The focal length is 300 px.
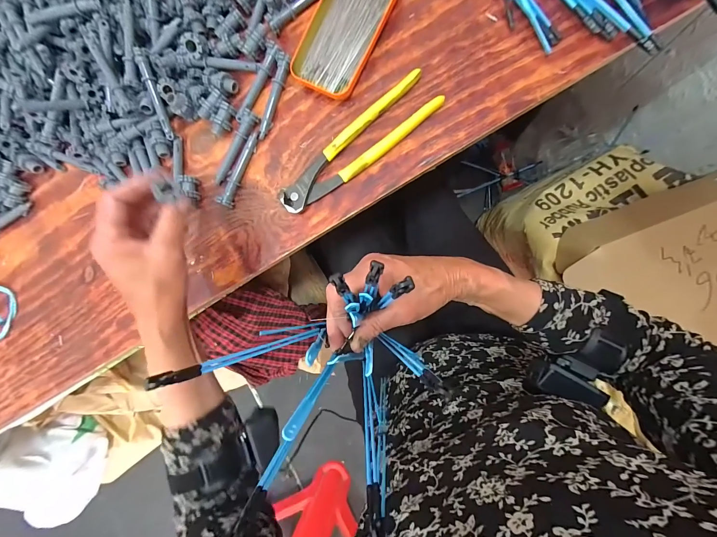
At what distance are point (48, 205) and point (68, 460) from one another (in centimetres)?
102.9

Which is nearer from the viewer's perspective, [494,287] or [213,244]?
[494,287]

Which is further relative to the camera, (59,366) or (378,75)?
(59,366)

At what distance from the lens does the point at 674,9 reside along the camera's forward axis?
0.292m

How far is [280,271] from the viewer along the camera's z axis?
2.442 feet

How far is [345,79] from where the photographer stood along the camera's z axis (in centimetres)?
34.7

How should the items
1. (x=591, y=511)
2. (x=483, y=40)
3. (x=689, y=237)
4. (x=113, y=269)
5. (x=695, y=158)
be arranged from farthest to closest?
(x=695, y=158) → (x=689, y=237) → (x=483, y=40) → (x=113, y=269) → (x=591, y=511)

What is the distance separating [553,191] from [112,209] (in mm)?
804

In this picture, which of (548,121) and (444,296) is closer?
(444,296)

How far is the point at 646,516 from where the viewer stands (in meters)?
0.155

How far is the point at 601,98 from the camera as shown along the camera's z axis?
0.826m

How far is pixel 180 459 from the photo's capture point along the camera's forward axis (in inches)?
11.57

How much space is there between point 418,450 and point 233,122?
421 mm

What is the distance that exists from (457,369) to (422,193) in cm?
30.8

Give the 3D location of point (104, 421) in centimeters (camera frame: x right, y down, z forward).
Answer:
(-94.1, 56.8, 111.5)

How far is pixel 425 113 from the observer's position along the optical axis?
1.068 ft

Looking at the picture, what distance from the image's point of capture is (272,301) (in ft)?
2.288

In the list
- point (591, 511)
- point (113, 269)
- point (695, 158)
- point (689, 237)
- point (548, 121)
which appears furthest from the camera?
point (548, 121)

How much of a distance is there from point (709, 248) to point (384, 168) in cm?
59.3

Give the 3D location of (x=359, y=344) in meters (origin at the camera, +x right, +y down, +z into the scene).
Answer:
(0.001, 0.071, 0.281)

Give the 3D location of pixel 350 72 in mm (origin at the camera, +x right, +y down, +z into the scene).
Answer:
(-10, -225, 346)

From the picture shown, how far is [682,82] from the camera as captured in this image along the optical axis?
649 millimetres

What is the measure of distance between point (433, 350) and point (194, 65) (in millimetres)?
476
